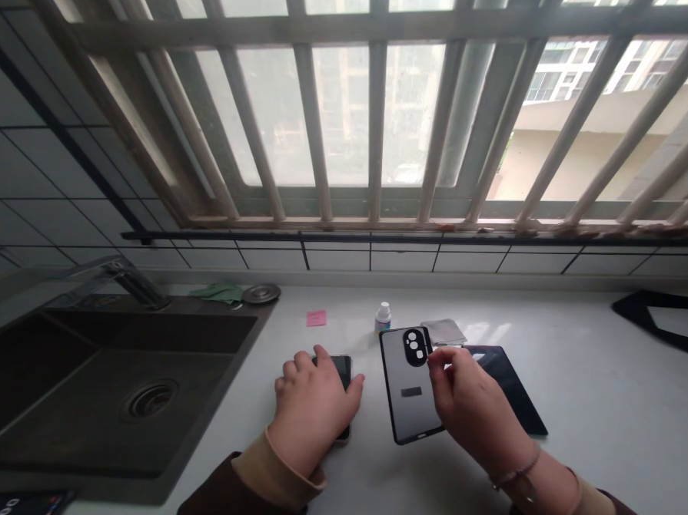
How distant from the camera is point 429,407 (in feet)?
0.967

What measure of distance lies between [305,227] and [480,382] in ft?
1.490

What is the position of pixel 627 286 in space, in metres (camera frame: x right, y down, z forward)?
(0.647, 0.089, 0.513)

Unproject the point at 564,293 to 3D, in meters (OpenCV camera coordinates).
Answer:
(0.516, 0.112, 0.536)

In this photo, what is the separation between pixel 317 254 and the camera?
596 millimetres

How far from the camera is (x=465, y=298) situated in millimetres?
554

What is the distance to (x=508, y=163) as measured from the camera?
7.943ft

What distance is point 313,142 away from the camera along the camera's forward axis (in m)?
0.427

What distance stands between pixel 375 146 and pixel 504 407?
50.8 centimetres

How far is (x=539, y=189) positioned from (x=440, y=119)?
0.248m

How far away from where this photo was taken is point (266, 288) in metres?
0.609

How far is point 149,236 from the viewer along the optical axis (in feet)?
1.906

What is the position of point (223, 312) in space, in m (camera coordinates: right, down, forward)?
(-0.272, 0.168, 0.578)

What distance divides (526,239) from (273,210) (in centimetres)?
53.4

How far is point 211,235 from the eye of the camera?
1.866 feet

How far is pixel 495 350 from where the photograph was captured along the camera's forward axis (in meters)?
0.414

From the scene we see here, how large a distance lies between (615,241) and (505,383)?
0.447 meters
